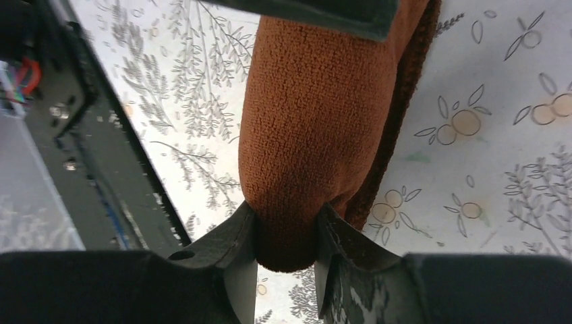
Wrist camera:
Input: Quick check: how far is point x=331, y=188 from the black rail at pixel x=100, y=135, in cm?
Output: Looks like 22.8 centimetres.
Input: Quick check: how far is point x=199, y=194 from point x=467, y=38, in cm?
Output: Looks like 18.8 centimetres.
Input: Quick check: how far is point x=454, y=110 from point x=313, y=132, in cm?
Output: Looks like 8.1 centimetres.
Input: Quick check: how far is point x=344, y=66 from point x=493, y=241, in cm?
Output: Looks like 11.5 centimetres.
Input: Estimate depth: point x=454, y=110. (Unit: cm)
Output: 14.0 centimetres, roughly.
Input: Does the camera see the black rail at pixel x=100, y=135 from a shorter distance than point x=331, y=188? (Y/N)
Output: N
